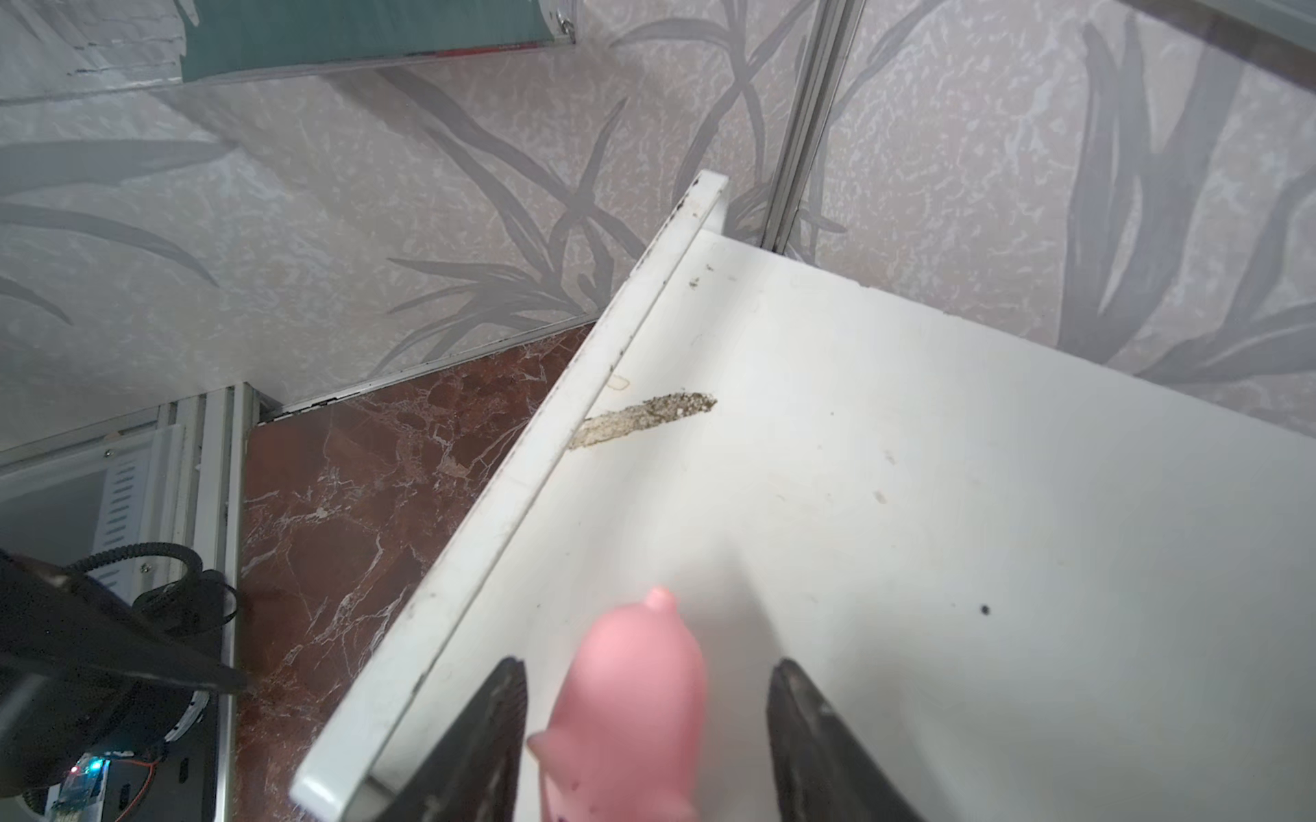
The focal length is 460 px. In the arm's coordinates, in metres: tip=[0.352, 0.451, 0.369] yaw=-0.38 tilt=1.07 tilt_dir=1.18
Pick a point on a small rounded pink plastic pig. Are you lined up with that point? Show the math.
Small rounded pink plastic pig: at (614, 751)
Where the gripper would land if it went straight down: (635, 679)
Offset right in the picture ≈ -0.004 m
Offset up in the picture ≈ -0.012 m
Picture right, in the arm's axes = (cos(yaw), sin(yaw)) = (cos(-0.38), sin(-0.38)) = (0.929, -0.371)
Picture up, in the arm's axes = (-sin(yaw), cos(yaw)) = (0.371, 0.929)
Move = offset right × picture right + offset up × picture up = -0.004 × (0.929, -0.371) + (-0.012) × (0.371, 0.929) = (-0.008, -0.010) m
Target = tip + move = (0.352, 0.451) + (-0.008, -0.010) = (0.344, 0.441) m
Distance to move = √((-0.008)² + (-0.010)²) = 0.013 m
Lined up (within 0.02 m)? 0.013 < 0.02, so yes
